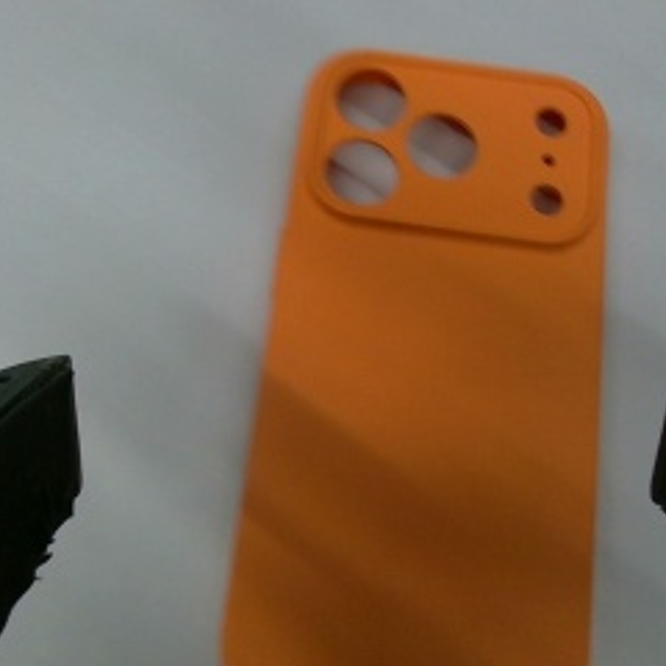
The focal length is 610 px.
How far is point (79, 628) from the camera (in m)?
0.13
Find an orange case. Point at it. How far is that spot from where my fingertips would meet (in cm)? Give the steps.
Where the fingertips would meet: at (353, 368), depth ~ 11.2 cm
Orange case: at (417, 514), depth ~ 13.2 cm
Ahead = object depth - fingertip depth = 13.2 - 11.2 = 2.0 cm
Right of the fingertips ~ 1.6 cm
Down from the fingertips ~ 3.3 cm
Distance = sqrt(ahead**2 + right**2 + down**2) = sqrt(2.0**2 + 1.6**2 + 3.3**2) = 4.2 cm
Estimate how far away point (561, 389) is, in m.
0.14
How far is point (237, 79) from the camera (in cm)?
15.8
